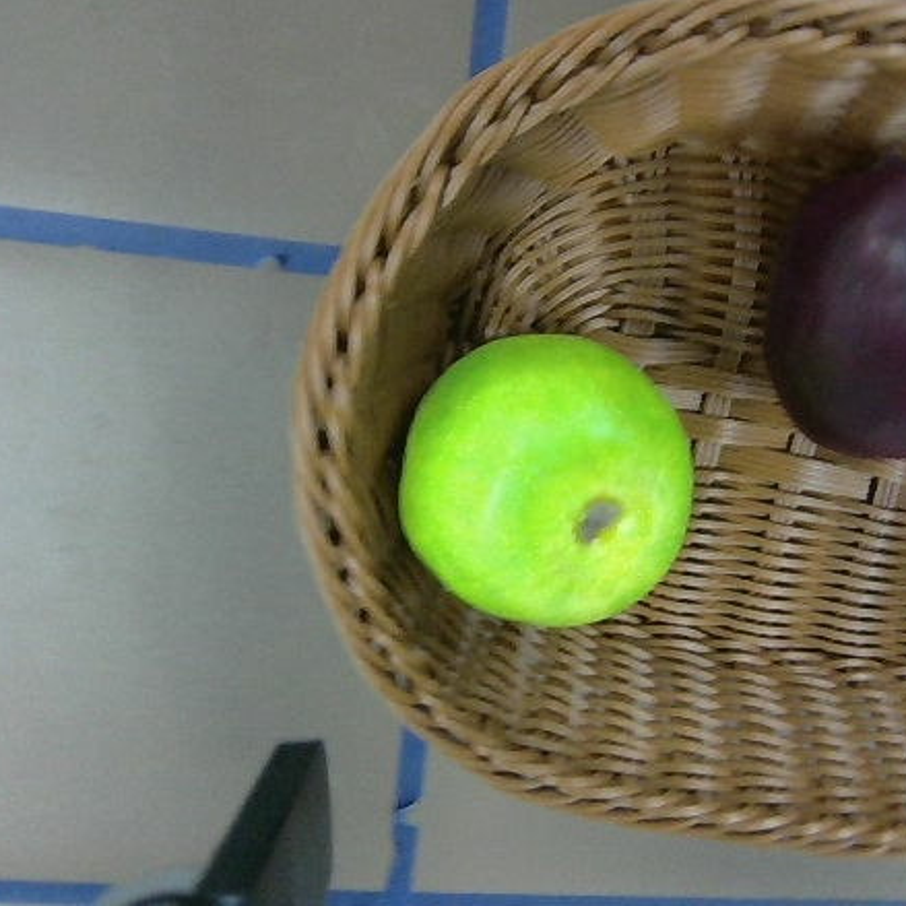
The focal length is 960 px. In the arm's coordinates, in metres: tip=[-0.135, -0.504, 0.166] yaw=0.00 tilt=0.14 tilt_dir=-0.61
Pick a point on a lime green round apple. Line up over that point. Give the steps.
Lime green round apple: at (549, 467)
Where the gripper would land: (547, 562)
Offset right in the picture ≈ 0.001 m
Offset up in the picture ≈ 0.026 m
Picture right, in the arm's axes = (cos(yaw), sin(yaw)) = (cos(0.00), sin(0.00)) = (1.000, 0.000)
Picture up, in the arm's axes = (-sin(yaw), cos(yaw)) = (0.000, 1.000)
Move = offset right × picture right + offset up × picture up = 0.001 × (1.000, 0.000) + 0.026 × (0.000, 1.000) = (0.001, 0.026) m
New position = tip + move = (-0.135, -0.504) + (0.001, 0.026) = (-0.134, -0.478) m
Length of the move = √(0.001² + 0.026²) = 0.026 m
Already lined up (within 0.02 m)? 0.026 ≥ 0.02, so no
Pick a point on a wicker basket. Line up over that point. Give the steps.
Wicker basket: at (605, 188)
Where the gripper would land: (547, 562)
Offset right in the picture ≈ 0.027 m
Offset up in the picture ≈ 0.098 m
Picture right, in the arm's axes = (cos(yaw), sin(yaw)) = (cos(0.00), sin(0.00)) = (1.000, 0.000)
Picture up, in the arm's axes = (-sin(yaw), cos(yaw)) = (0.000, 1.000)
Move = offset right × picture right + offset up × picture up = 0.027 × (1.000, 0.000) + 0.098 × (0.000, 1.000) = (0.027, 0.098) m
New position = tip + move = (-0.135, -0.504) + (0.027, 0.098) = (-0.108, -0.406) m
Length of the move = √(0.027² + 0.098²) = 0.102 m
Already lined up (within 0.02 m)? 0.102 ≥ 0.02, so no
